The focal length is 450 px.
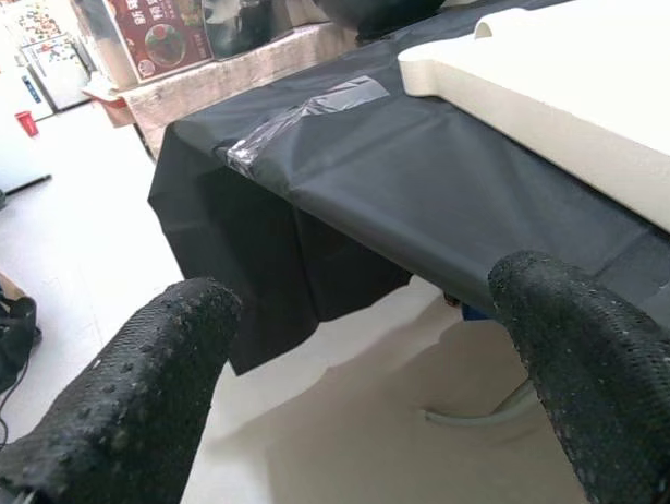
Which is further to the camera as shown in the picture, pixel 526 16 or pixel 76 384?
pixel 526 16

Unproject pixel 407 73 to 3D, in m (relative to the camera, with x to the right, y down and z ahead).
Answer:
(0.064, -0.156, 0.389)

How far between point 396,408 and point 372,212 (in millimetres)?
725

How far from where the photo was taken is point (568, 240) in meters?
0.188

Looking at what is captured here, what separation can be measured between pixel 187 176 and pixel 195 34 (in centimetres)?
57.5

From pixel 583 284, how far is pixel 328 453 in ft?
2.810

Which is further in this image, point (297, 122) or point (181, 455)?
point (297, 122)

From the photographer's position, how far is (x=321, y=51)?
1137 mm

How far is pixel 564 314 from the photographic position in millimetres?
79

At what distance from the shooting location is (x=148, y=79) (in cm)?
99.1

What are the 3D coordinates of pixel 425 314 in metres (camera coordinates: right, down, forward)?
(0.220, 0.152, 1.082)

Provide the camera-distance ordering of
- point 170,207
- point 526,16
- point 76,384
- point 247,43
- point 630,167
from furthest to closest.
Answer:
point 247,43
point 170,207
point 526,16
point 630,167
point 76,384

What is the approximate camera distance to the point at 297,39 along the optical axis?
1102mm

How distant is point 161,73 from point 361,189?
907mm

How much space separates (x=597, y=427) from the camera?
70mm

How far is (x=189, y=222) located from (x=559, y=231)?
1.781ft

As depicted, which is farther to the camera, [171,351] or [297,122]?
[297,122]

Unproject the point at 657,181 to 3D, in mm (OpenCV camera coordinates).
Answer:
(129, -28, 176)

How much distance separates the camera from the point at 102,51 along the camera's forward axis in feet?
3.152

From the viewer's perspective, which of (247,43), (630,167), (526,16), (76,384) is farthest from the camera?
(247,43)

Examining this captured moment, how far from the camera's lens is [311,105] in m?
0.434

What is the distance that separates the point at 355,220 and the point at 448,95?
16.4 centimetres

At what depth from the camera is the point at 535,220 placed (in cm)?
20.4
